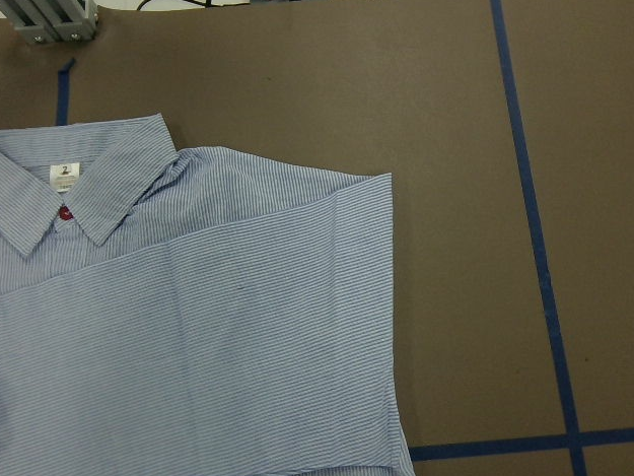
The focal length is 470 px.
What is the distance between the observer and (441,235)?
15.25 inches

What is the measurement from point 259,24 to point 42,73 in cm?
20.2

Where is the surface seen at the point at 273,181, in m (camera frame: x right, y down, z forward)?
(-0.037, -0.049, 0.400)

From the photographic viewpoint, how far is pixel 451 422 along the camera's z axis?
352mm

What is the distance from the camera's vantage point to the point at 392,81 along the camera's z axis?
1.387 feet

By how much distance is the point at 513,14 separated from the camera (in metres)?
0.44

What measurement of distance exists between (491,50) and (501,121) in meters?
0.07

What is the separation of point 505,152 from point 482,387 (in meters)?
0.20

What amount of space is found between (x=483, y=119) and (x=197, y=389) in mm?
327

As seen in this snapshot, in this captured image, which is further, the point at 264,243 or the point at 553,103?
the point at 553,103

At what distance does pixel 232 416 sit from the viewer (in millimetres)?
344

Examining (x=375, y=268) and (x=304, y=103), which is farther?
(x=304, y=103)

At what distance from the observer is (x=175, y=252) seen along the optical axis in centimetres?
37.9

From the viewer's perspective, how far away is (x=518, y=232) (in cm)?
38.8

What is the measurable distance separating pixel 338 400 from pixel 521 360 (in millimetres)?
146

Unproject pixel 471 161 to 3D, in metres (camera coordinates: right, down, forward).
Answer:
(0.133, -0.066, 0.403)

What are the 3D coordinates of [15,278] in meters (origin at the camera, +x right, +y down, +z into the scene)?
(-0.242, 0.033, 0.377)

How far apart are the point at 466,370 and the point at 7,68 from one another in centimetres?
47.7

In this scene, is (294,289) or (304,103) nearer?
(294,289)

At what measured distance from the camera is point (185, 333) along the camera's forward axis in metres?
0.36

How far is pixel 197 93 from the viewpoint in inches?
16.52
